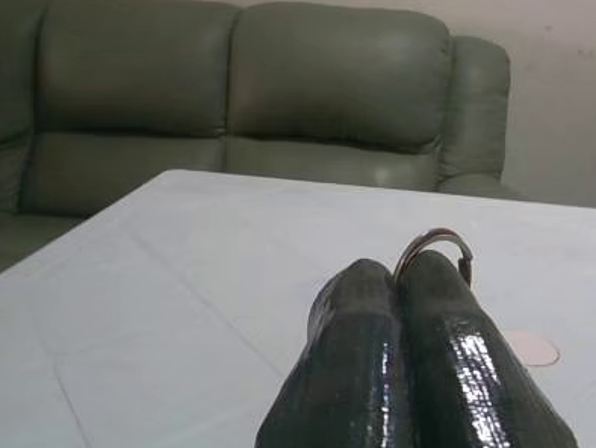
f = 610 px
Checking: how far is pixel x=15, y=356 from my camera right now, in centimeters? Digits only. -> 35.5
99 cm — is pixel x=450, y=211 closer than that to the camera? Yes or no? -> Yes
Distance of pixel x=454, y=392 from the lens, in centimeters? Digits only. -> 6.2
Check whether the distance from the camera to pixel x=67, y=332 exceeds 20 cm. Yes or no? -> Yes
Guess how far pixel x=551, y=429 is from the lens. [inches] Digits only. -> 2.4
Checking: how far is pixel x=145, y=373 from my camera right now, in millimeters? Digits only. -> 343
